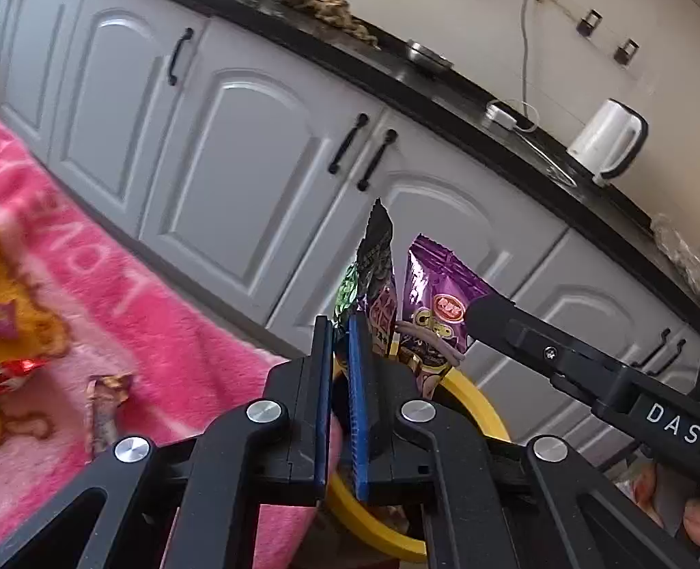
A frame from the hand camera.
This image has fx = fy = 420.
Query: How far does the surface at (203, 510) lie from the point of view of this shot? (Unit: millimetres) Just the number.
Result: 56
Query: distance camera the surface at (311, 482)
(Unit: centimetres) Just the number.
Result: 6.8
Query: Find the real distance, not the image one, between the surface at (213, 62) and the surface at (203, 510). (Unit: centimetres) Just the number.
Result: 82.7
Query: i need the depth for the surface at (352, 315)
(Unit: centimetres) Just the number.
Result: 12.1
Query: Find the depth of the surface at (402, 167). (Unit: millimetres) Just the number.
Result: 715
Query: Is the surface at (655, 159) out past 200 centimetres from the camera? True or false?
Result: false
